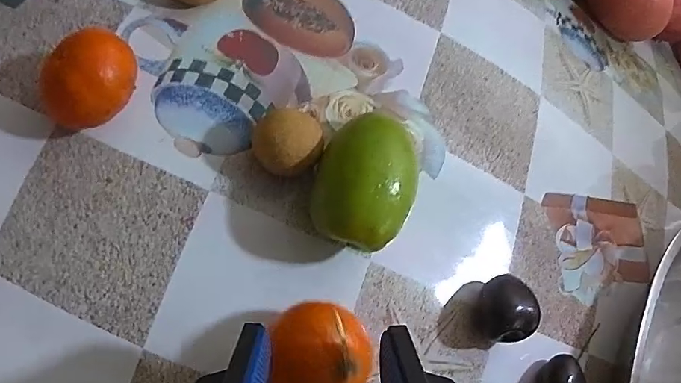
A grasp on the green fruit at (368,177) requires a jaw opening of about three centimetres.
